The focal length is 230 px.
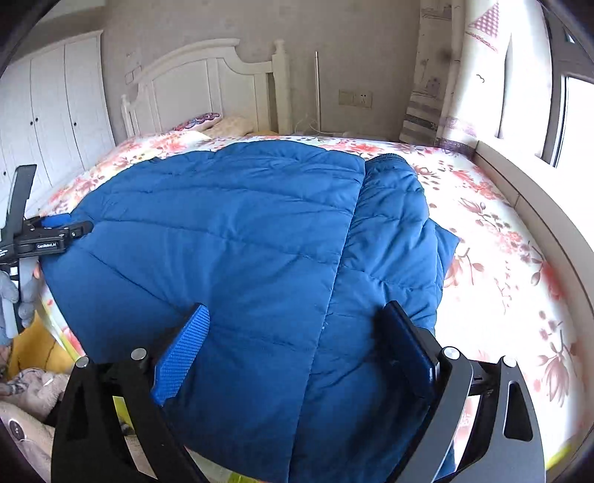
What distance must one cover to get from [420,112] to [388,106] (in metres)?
0.336

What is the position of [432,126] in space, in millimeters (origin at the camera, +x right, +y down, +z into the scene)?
(505, -447, 670)

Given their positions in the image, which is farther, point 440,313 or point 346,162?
point 346,162

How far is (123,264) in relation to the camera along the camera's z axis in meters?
0.132

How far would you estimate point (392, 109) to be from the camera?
95.8cm

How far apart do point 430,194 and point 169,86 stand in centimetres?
171.3

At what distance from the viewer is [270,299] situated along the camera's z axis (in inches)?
4.52

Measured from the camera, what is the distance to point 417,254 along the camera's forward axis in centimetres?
13.0

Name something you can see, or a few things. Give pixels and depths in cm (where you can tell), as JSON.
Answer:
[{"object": "window ledge", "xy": [538, 208]}, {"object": "jacket", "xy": [223, 240], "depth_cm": 14.2}]

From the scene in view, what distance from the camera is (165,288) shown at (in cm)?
12.0

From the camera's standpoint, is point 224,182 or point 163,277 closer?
point 163,277

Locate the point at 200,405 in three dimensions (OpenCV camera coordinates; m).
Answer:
(-0.043, 0.070, 0.075)

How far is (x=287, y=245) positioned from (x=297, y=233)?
0.46 inches

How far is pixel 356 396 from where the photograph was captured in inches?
3.19

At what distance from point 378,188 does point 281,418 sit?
177 millimetres

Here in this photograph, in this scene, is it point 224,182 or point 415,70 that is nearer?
point 224,182

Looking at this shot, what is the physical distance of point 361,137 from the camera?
1029 millimetres

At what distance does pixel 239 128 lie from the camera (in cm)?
109.7
